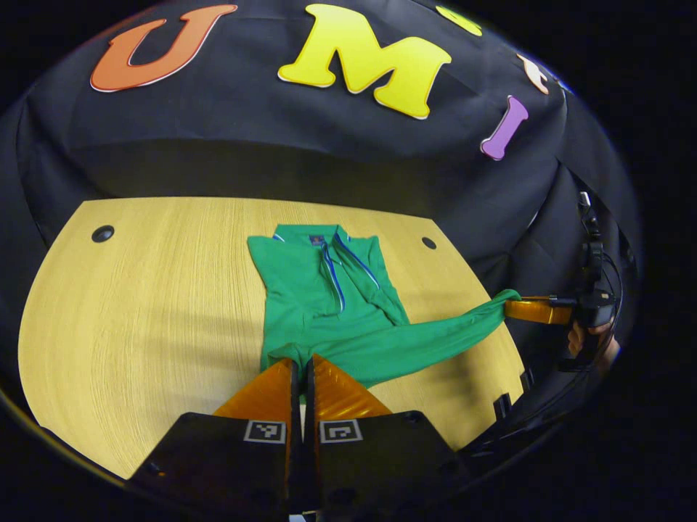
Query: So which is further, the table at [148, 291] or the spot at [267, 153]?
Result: the spot at [267, 153]
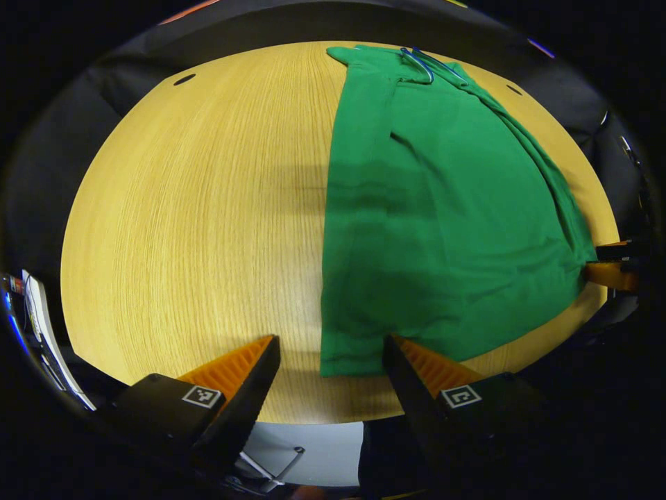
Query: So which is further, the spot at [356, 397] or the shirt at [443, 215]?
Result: the shirt at [443, 215]
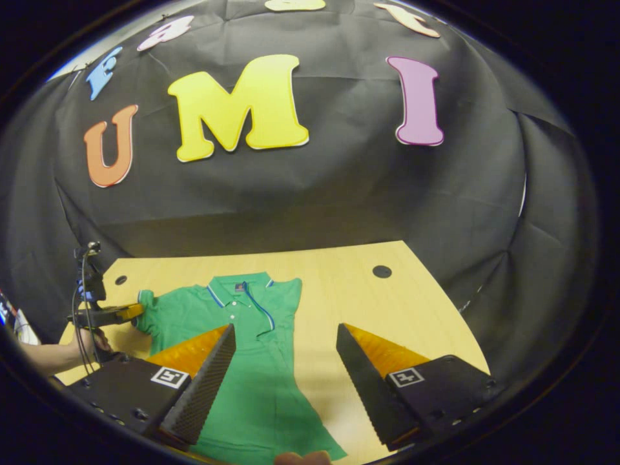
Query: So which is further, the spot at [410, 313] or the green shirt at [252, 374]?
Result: the spot at [410, 313]
